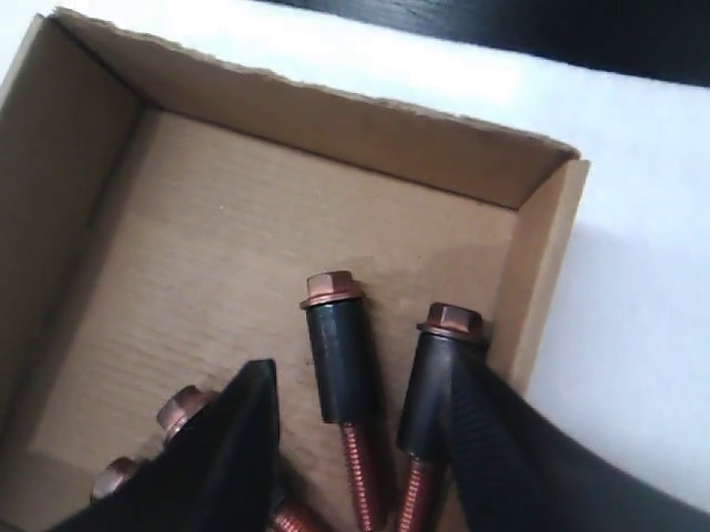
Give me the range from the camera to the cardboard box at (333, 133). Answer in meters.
0.159 meters
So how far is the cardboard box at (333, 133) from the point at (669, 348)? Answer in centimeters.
12.5 centimeters
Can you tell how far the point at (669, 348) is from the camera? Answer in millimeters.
173 millimeters
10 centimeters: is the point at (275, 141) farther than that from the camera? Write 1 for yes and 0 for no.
1
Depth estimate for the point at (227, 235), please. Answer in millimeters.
177 millimeters
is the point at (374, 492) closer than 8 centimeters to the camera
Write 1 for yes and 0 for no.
0
